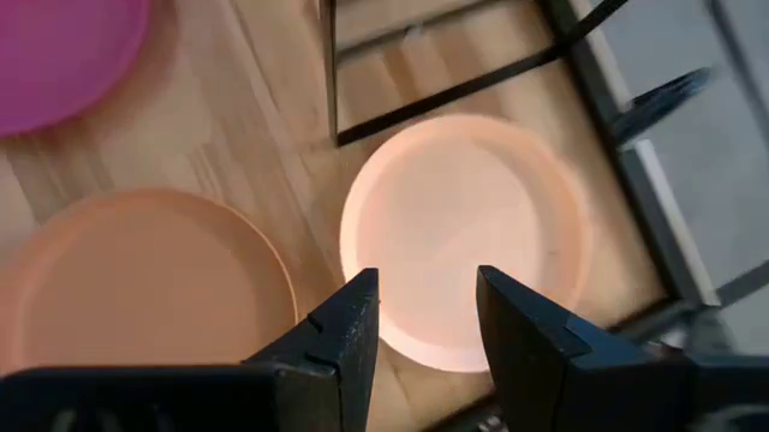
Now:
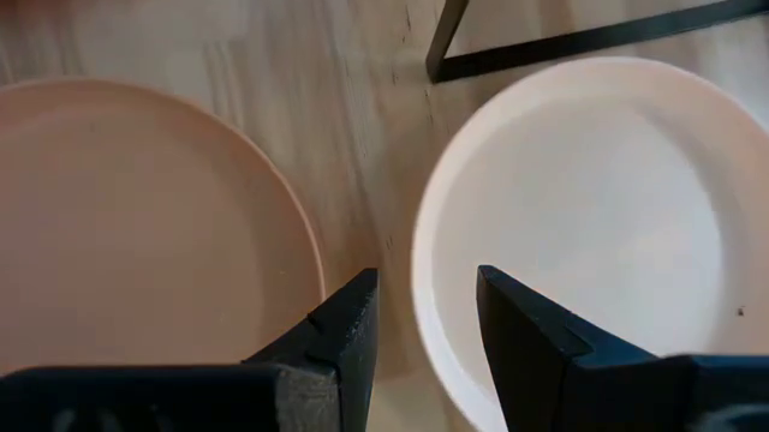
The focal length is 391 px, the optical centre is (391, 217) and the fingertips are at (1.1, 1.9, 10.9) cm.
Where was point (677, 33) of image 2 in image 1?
[486, 88]
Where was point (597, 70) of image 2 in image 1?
[438, 122]
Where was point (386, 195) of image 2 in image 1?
[321, 226]
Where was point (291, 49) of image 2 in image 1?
[243, 143]
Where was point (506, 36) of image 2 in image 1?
[378, 108]
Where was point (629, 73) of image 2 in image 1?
[459, 122]
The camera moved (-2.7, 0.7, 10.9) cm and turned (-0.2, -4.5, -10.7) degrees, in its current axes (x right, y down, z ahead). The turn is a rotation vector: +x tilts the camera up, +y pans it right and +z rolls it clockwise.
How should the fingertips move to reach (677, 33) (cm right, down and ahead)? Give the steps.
Match in image 1: (486, 88)
Lens distortion: small
Corrected for the turn = (486, 88) rotated by (0.2, 4.5, 10.7) degrees = (542, 107)
Disparity in x = 542 - 677 = -135 px
Pixels from centre = 542 - 391 = 151 px
Depth = (focal length × move right - pixels from centre × move ahead) / disparity = (391 × (-2.7) - 151 × 10.9) / (-135) = (-1055.7 - 1645.9) / (-135) = -2701.6 / (-135) = 20.0 cm
Right of the camera ≈ 14.8 cm
Down from the camera ≈ -9.6 cm
From the fingertips = (right, down, depth) - fingertips = (14.8, -9.6, 20.0) - (1.1, 1.9, 10.9) = (13.7, -11.5, 9.1) cm
Between the fingers? no
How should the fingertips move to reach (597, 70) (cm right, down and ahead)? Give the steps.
Match in image 1: (438, 122)
Lens distortion: small
Corrected for the turn = (438, 122) rotated by (0.2, 4.5, 10.7) degrees = (487, 133)
Disparity in x = 487 - 597 = -110 px
Pixels from centre = 487 - 391 = 96 px
Depth = (focal length × move right - pixels from centre × move ahead) / disparity = (391 × (-2.7) - 96 × 10.9) / (-110) = (-1055.7 - 1046.4) / (-110) = -2102.1 / (-110) = 19.1 cm
Right of the camera = (x - centre x) × depth / focal length = (597 - 391) × 19.1 / 391 = 10.1 cm
Down from the camera = (y - centre y) × depth / focal length = (70 - 217) × 19.1 / 391 = -7.2 cm
From the fingertips = (right, down, depth) - fingertips = (10.1, -7.2, 19.1) - (1.1, 1.9, 10.9) = (9.0, -9.1, 8.2) cm
Between the fingers? no
